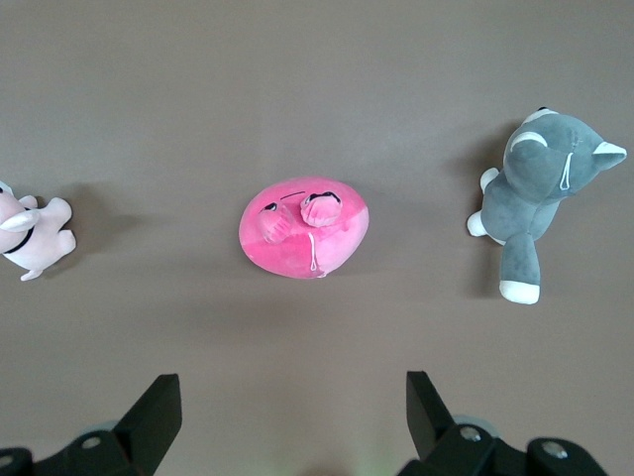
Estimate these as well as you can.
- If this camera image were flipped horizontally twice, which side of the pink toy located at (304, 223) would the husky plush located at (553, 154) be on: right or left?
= right
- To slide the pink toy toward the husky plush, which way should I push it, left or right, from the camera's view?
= right
